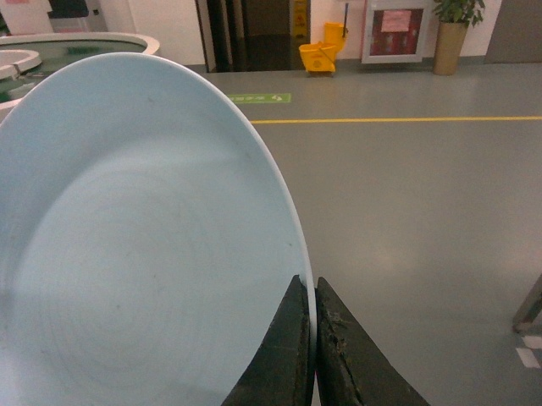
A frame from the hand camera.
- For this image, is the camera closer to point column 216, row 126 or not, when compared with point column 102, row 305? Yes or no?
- yes
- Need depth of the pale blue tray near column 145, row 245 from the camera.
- 13.2 centimetres
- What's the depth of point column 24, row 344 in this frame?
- 15.0 centimetres
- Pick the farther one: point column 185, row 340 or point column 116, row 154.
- point column 116, row 154
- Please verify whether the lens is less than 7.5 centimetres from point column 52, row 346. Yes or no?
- no
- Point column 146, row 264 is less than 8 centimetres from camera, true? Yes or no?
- no
